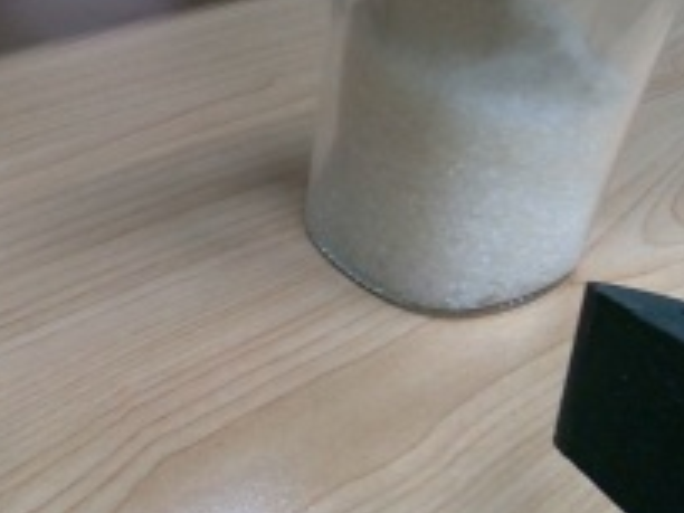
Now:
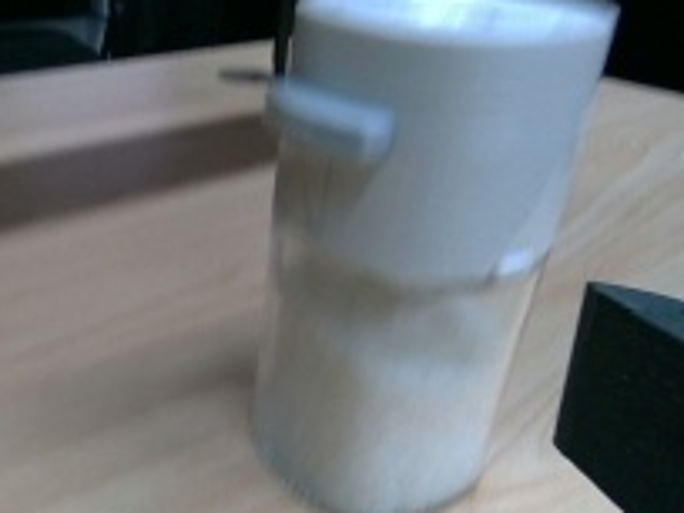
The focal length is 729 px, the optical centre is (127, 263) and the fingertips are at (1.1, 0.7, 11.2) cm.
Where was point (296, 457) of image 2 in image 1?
[365, 244]
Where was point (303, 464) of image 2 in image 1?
[373, 250]
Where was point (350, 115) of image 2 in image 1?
out of view
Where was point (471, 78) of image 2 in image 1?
out of view
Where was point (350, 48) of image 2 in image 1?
out of view
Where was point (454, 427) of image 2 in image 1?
[563, 186]
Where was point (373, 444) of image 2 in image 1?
[465, 211]
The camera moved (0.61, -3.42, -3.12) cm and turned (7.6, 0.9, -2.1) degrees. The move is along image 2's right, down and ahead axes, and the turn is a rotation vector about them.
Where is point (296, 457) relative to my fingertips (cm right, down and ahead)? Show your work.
Match in image 1: (365, 244)
Lens distortion: small
Without the rotation = (365, 244) rotated by (-7.6, -0.9, 2.1) degrees = (353, 349)
Parallax in y = 349 - 457 = -108 px
Pixels from centre = 349 - 263 = 86 px
Depth = (focal length * move down - pixels from centre * move ahead) / parallax = (729 * (-3.42) - 86 * (-3.12)) / (-108) = (-2493.18 - (-268.32)) / (-108) = -2224.86 / (-108) = 20.6 cm
Right of the camera = (x - centre x) * depth / focal length = (296 - 127) * 20.6 / 729 = 4.8 cm
Down from the camera = (y - centre y) * depth / focal length = (457 - 263) * 20.6 / 729 = 5.5 cm
Offset = (right, down, depth) - fingertips = (4.8, 5.5, 20.6) - (1.1, 0.7, 11.2) = (3.7, 4.8, 9.4) cm
Between the fingers? no
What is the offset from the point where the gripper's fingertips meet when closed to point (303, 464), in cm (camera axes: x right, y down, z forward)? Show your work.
Match in image 1: (373, 250)
Lens distortion: small
Without the rotation = (373, 250) rotated by (-7.6, -0.9, 2.1) degrees = (361, 356)
Parallax in y = 356 - 464 = -108 px
Pixels from centre = 356 - 263 = 93 px
Depth = (focal length * move down - pixels from centre * move ahead) / parallax = (729 * (-3.42) - 93 * (-3.12)) / (-108) = (-2493.18 - (-290.16)) / (-108) = -2203.02 / (-108) = 20.4 cm
Right of the camera = (x - centre x) * depth / focal length = (303 - 127) * 20.4 / 729 = 4.9 cm
Down from the camera = (y - centre y) * depth / focal length = (464 - 263) * 20.4 / 729 = 5.6 cm
Offset = (right, down, depth) - fingertips = (4.9, 5.6, 20.4) - (1.1, 0.7, 11.2) = (3.8, 4.9, 9.2) cm
Between the fingers? no
